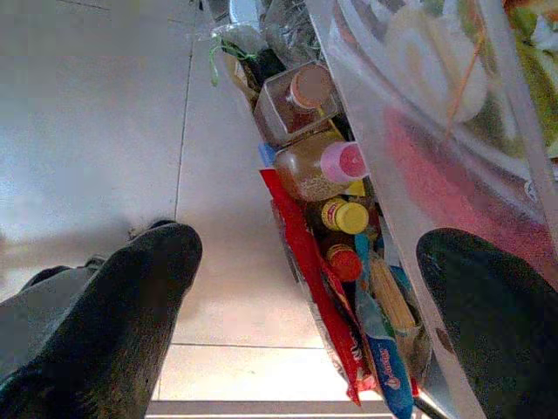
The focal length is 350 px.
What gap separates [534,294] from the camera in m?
0.07

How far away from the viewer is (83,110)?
584 millimetres

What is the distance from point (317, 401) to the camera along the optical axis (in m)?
0.77

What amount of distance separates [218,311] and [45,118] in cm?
45.5

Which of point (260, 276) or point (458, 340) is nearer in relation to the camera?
point (458, 340)

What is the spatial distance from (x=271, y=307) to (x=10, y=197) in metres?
0.50

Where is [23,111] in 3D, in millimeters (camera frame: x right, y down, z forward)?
(-416, -153, 571)

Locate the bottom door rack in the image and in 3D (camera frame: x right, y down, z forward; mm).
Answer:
(349, 218), at (75, 14, 381)

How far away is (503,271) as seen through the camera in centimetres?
7.1

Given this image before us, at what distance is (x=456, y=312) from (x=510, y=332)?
0.059 feet

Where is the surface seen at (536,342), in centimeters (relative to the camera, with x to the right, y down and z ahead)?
(4.5, 2.4, 6.1)

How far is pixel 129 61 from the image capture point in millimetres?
587

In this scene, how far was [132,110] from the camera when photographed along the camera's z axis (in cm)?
59.7

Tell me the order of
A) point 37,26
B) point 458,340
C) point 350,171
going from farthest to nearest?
point 37,26
point 350,171
point 458,340

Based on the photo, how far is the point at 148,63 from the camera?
0.59m

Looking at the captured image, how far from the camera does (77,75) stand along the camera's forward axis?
1.888ft

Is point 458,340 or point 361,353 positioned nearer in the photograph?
point 458,340

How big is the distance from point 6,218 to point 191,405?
1.626 ft
